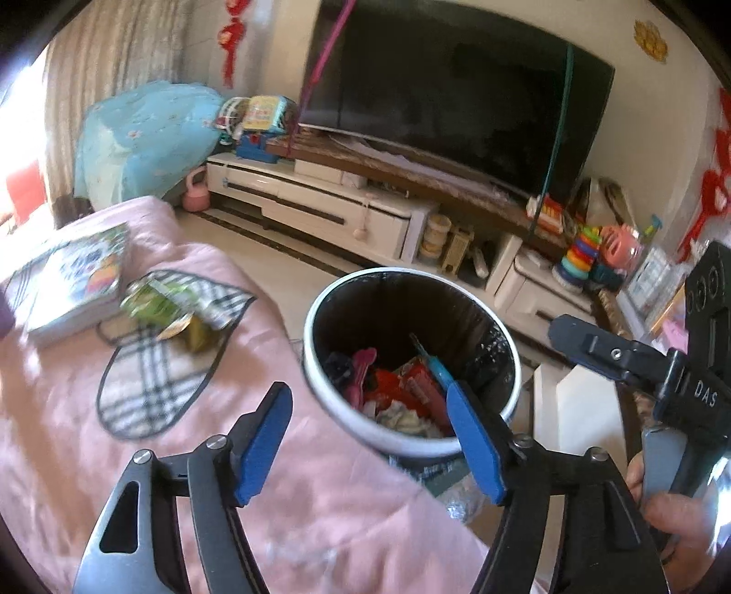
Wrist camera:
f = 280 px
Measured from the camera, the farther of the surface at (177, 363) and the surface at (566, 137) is the surface at (566, 137).
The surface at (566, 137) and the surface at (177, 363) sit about 119.5 cm from each other.
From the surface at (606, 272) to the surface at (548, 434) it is 62.3 cm.
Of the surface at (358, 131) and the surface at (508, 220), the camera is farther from the surface at (358, 131).
